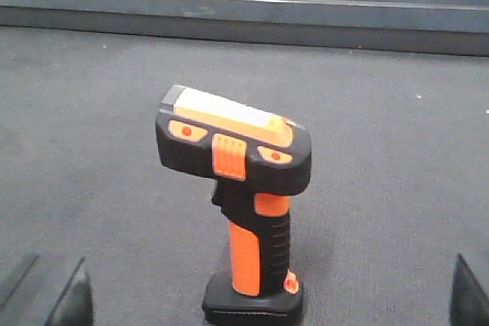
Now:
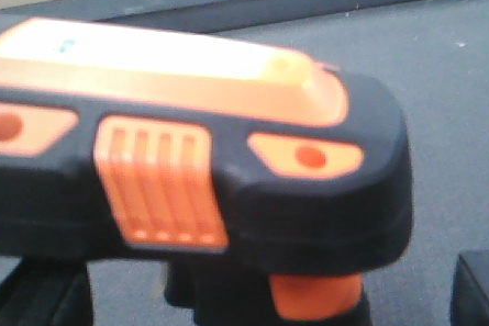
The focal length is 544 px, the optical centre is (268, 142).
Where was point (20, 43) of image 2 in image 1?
[192, 105]
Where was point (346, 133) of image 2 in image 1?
[289, 150]
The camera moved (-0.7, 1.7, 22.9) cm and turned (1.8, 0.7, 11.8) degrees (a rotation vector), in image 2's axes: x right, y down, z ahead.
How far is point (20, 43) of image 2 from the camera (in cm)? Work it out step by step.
In image 1: (192, 105)
Lens distortion: small
With the camera's turn undone = (192, 105) rotated by (-1.8, -0.7, -11.8) degrees = (181, 139)
Shift in x = 181 - 20 = 161 px
Pixels from centre = 181 - 268 = -87 px
Depth = (focal length * move right - pixels from centre * move ahead) / shift = (544 * (-0.7) - (-87) * 22.9) / 161 = (-380.8 - (-1992.3)) / 161 = 1611.5 / 161 = 10.0 cm
